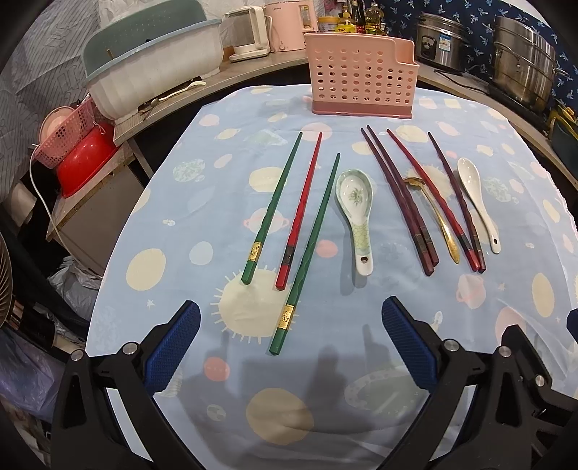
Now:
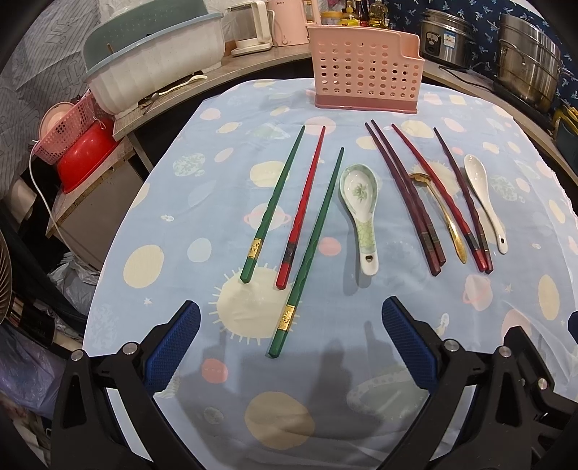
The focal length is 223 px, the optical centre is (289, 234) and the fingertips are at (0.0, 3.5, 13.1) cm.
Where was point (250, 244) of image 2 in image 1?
[251, 247]
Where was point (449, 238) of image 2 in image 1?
[442, 239]
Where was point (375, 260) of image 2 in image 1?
[370, 261]
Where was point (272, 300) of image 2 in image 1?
[271, 300]
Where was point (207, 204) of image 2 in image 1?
[208, 209]
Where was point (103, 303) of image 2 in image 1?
[106, 306]
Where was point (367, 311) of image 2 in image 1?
[364, 310]
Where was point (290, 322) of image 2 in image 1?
[289, 321]
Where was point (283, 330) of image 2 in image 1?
[283, 329]
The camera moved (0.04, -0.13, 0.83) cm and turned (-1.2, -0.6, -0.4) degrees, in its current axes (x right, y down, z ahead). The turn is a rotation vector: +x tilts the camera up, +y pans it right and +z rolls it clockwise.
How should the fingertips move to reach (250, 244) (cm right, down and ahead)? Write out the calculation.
In image 1: (251, 247)
Lens distortion: small
With the camera's turn undone = (251, 247) rotated by (1.2, 0.6, 0.4) degrees = (253, 242)
Parallax in x = 253 - 250 = 3 px, too small to triangulate
Estimated depth ~ 19.8 cm
Right of the camera = (x - centre x) * depth / focal length = (250 - 289) * 19.8 / 223 = -3.5 cm
Down from the camera = (y - centre y) * depth / focal length = (244 - 234) * 19.8 / 223 = 0.9 cm
From the fingertips = (right, down, depth) - fingertips = (-3.5, 0.9, 19.8) - (0.0, 3.5, 13.1) = (-3.5, -2.6, 6.7) cm
Would the fingertips close on that exact spot? no
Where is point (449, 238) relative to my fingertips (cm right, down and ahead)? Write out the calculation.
In image 1: (442, 239)
Lens distortion: too large to triangulate
Estimated depth ~ 17.2 cm
Right of the camera ~ 15.2 cm
Down from the camera ~ 0.4 cm
From the fingertips = (right, down, depth) - fingertips = (15.2, 0.4, 17.2) - (0.0, 3.5, 13.1) = (15.2, -3.1, 4.1) cm
Would the fingertips close on that exact spot? no
